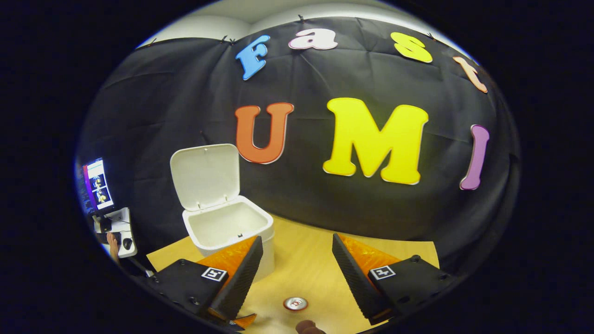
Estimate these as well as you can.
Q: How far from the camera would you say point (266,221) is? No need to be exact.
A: Its depth is about 0.34 m.
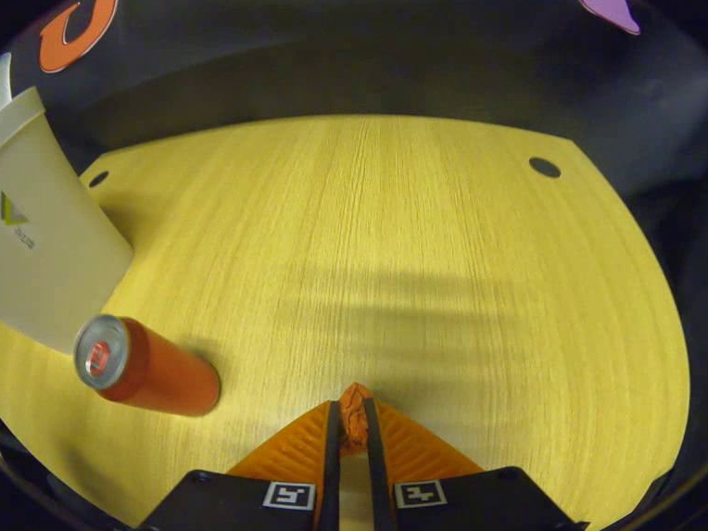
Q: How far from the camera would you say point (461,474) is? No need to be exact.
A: Its depth is about 0.07 m.
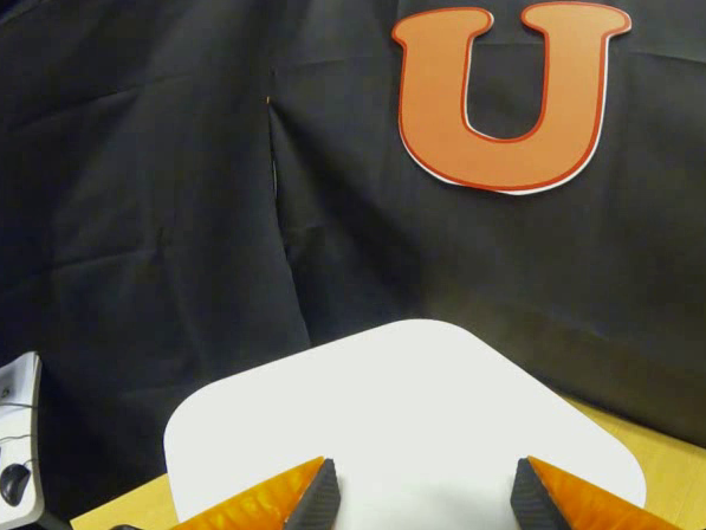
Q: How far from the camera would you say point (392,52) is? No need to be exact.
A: Its depth is about 0.45 m.
